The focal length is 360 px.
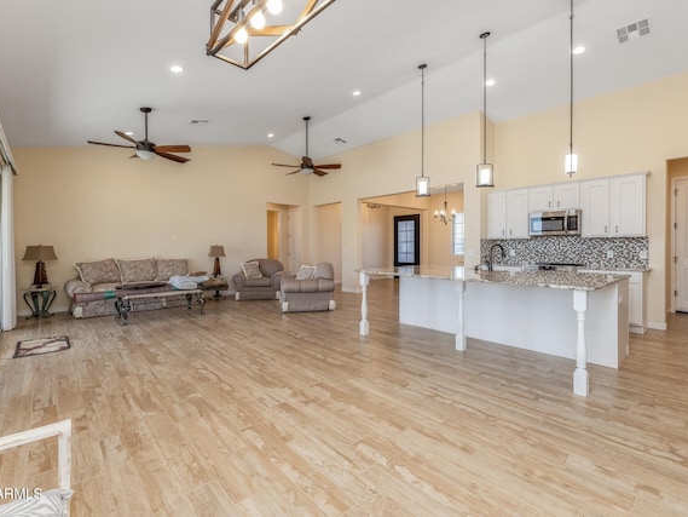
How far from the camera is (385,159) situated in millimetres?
7771

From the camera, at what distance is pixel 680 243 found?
5948 millimetres

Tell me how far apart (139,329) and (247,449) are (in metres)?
3.79

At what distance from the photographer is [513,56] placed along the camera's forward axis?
15.3 ft

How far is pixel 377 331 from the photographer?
4923 millimetres

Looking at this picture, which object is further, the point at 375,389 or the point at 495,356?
the point at 495,356

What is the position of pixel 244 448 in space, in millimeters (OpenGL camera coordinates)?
(-593, -1134, -2148)

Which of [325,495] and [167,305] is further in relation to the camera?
[167,305]

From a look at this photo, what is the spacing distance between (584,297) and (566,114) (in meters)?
4.21

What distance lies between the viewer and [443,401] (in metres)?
2.75

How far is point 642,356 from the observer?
12.4 feet

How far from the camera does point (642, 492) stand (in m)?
1.75

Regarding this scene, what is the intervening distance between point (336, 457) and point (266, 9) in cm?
260

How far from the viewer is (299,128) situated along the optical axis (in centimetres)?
739

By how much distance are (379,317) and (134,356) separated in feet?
11.2

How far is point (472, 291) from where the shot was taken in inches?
176

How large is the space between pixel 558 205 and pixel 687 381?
126 inches

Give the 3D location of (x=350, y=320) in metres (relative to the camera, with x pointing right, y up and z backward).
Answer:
(0.09, -0.97, -5.64)

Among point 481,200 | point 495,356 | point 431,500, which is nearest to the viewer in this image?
point 431,500

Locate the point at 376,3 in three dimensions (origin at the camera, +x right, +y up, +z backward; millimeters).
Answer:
(309, 2417, -3406)

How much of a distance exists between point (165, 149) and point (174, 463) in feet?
17.0

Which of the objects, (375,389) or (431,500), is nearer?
(431,500)

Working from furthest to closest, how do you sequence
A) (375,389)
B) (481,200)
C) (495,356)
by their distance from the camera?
(481,200)
(495,356)
(375,389)
